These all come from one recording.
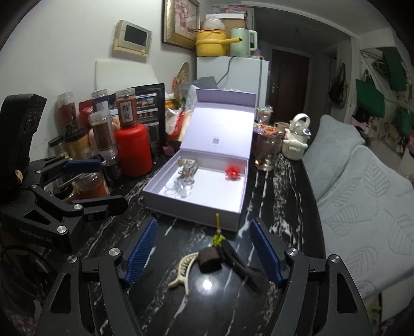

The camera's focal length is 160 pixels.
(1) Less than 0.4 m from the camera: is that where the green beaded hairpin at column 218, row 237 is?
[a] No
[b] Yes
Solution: [b] Yes
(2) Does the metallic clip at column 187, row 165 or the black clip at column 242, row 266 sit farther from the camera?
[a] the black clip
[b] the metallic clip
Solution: [b] the metallic clip
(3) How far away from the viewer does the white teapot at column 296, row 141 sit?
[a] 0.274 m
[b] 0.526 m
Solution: [b] 0.526 m
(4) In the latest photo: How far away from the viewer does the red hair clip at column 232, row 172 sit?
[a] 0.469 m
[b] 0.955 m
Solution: [a] 0.469 m
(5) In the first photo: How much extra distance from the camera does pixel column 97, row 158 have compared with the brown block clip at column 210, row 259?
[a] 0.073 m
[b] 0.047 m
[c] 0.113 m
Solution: [c] 0.113 m
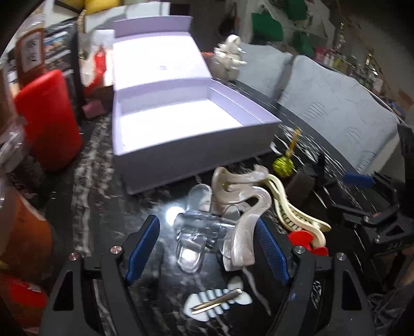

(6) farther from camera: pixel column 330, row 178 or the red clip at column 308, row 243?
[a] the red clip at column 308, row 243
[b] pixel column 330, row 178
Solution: [b] pixel column 330, row 178
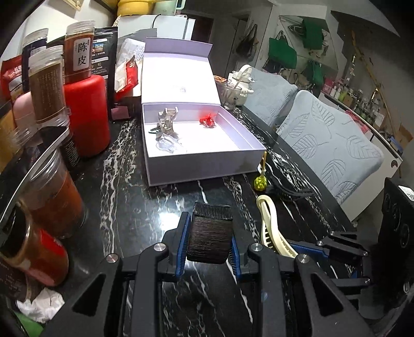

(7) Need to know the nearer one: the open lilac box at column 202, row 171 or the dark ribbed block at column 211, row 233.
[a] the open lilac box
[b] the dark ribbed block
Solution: [b] the dark ribbed block
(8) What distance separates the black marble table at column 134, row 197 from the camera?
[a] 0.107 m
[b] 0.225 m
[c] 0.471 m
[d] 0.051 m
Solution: [b] 0.225 m
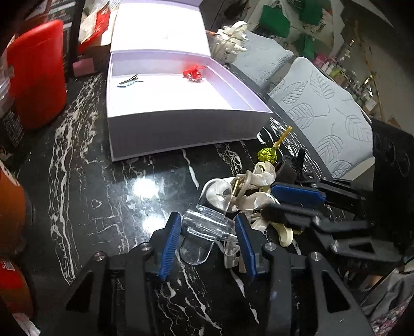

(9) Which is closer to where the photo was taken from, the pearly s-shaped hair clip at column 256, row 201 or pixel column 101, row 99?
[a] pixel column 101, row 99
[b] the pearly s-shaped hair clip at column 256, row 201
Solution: [b] the pearly s-shaped hair clip at column 256, row 201
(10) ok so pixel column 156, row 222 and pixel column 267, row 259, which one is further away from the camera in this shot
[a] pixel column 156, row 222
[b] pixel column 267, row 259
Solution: [a] pixel column 156, row 222
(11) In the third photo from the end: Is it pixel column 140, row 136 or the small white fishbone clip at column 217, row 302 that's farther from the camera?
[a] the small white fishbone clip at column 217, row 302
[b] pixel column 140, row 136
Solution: [b] pixel column 140, row 136
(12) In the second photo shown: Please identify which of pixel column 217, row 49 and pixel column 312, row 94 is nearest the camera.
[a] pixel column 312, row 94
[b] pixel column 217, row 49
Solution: [a] pixel column 312, row 94
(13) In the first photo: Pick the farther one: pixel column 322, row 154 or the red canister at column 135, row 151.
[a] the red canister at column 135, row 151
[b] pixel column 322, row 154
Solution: [b] pixel column 322, row 154
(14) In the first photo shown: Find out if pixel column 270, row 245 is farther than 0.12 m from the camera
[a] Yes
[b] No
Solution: [b] No
